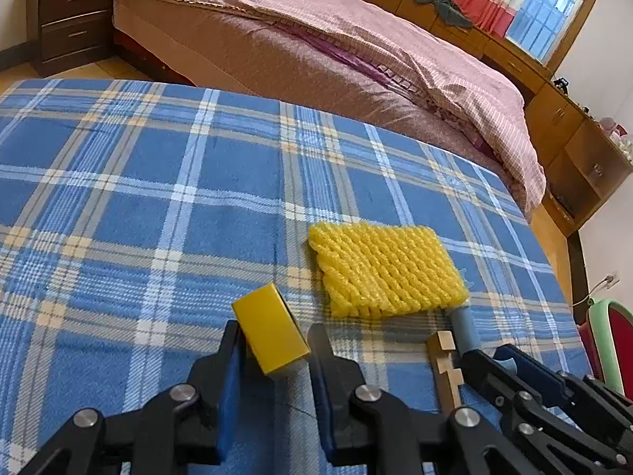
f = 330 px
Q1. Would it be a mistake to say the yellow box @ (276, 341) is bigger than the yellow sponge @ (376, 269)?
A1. yes

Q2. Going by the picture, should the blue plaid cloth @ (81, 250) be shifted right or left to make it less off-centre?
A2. right

